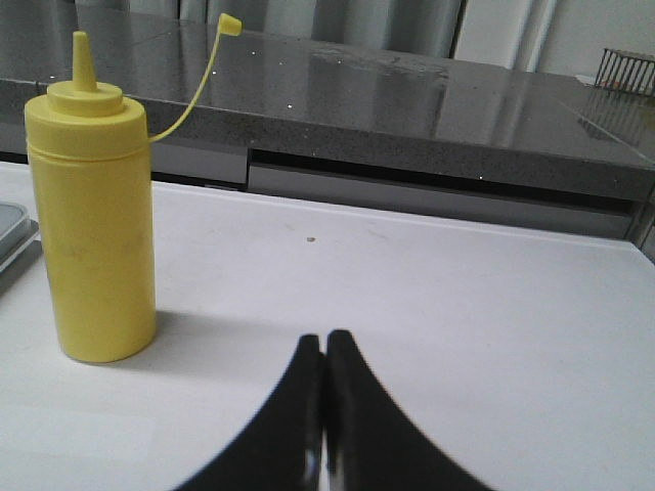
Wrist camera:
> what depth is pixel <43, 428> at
Looks like 28.9 centimetres.
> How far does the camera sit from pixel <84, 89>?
27.5 centimetres, roughly.
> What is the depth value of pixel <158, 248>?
The camera is 46.8 centimetres from pixel <158, 248>.
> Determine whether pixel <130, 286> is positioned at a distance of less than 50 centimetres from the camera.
yep
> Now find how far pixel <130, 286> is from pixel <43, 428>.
They're about 9.1 centimetres apart.
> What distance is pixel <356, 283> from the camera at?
It's about 45.7 centimetres away.
